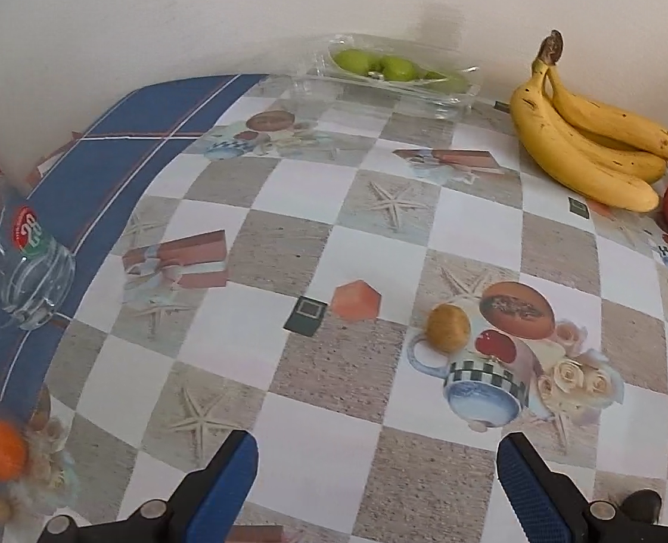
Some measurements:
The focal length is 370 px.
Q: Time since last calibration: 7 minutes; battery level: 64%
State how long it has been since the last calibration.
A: It has been 7 minutes since the last calibration.
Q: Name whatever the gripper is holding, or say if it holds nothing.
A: It is holding nothing.
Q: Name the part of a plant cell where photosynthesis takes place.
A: The chloroplast.
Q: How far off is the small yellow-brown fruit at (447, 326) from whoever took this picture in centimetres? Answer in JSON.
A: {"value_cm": 19.0}
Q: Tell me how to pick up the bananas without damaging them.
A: Grip gently to avoid bruising them.
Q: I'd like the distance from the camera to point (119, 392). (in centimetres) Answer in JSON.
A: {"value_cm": 20.2}
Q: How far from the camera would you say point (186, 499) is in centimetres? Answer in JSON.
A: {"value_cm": 6.5}
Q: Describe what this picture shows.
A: A table with a checkered, printed cloth holds bananas, green fruit in a clear plastic container, a small yellow-brown round item and a clear vessel at the left edge.
